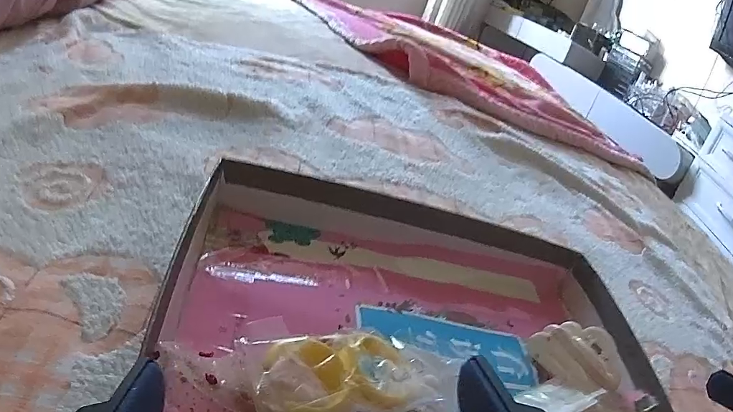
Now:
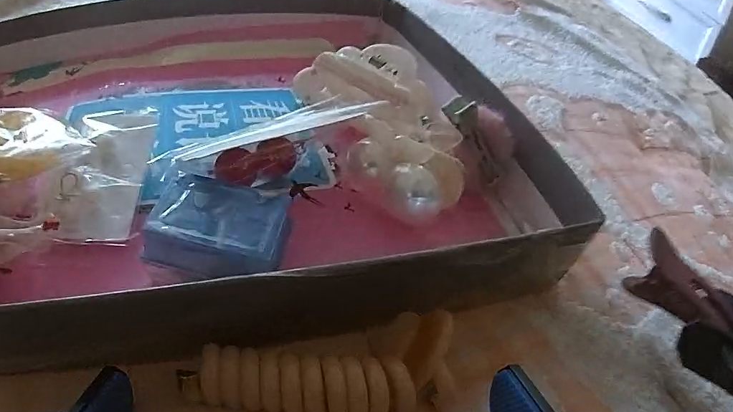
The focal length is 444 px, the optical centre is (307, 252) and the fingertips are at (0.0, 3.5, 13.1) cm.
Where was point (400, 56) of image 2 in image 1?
[607, 341]
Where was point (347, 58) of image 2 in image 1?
[579, 340]
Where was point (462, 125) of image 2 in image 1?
out of view
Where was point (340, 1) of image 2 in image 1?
[547, 251]
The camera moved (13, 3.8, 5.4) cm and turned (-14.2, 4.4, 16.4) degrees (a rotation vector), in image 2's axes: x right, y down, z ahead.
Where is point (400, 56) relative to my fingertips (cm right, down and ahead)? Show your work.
Match in image 1: (607, 341)
Lens distortion: too large to triangulate
Depth ≈ 19.2 cm
Right of the camera ≈ 4.4 cm
Down from the camera ≈ -9.3 cm
From the fingertips = (right, down, depth) − fingertips = (4.4, -9.3, 19.2) − (0.0, 3.5, 13.1) = (4.4, -12.8, 6.1) cm
Would closing now pinch that exact spot? no
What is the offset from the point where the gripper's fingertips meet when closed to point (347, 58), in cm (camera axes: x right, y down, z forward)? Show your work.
Match in image 1: (579, 340)
Lens distortion: too large to triangulate
Depth ≈ 18.9 cm
Right of the camera ≈ 1.8 cm
Down from the camera ≈ -8.9 cm
From the fingertips = (right, down, depth) − fingertips = (1.8, -8.9, 18.9) − (0.0, 3.5, 13.1) = (1.8, -12.4, 5.8) cm
Would closing now pinch that exact spot? no
